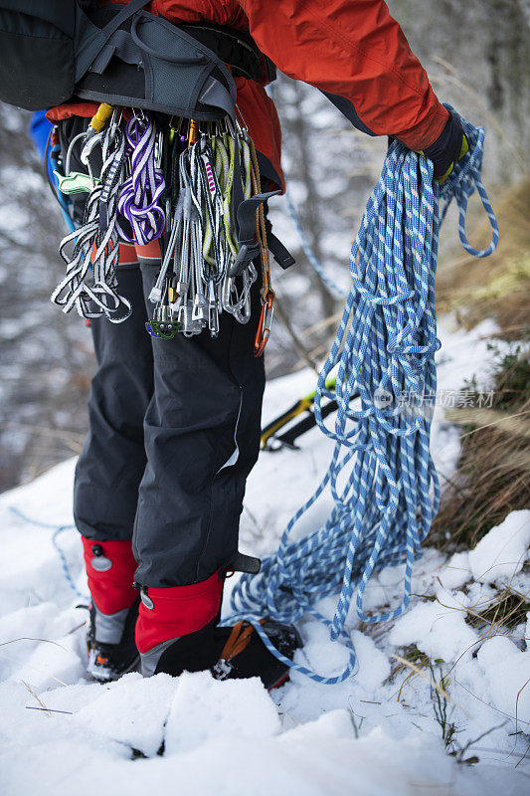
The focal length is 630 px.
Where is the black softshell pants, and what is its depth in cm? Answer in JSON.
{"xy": [169, 439], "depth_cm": 101.5}
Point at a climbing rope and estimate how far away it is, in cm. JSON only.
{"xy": [383, 407], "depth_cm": 110.0}
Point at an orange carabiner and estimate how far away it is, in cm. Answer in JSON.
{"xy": [265, 323], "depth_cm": 107.2}
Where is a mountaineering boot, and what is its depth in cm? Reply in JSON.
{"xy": [206, 642], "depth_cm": 108.7}
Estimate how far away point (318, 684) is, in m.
1.058
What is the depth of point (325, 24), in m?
0.857
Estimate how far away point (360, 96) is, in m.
0.891
